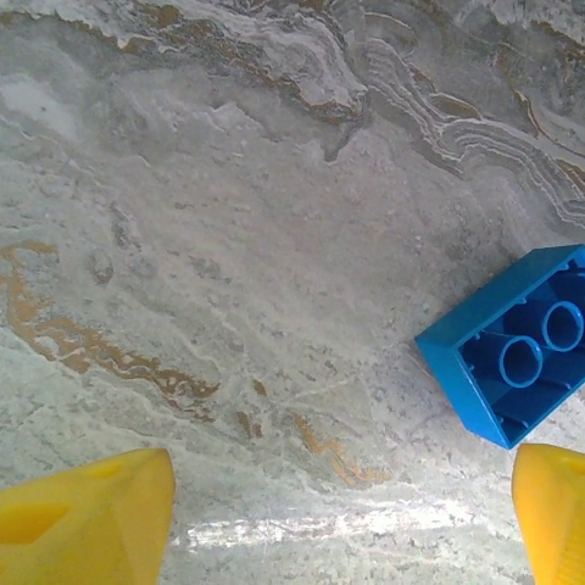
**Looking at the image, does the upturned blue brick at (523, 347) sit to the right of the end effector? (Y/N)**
Y

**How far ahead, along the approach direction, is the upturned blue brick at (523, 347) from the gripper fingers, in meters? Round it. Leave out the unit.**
0.04

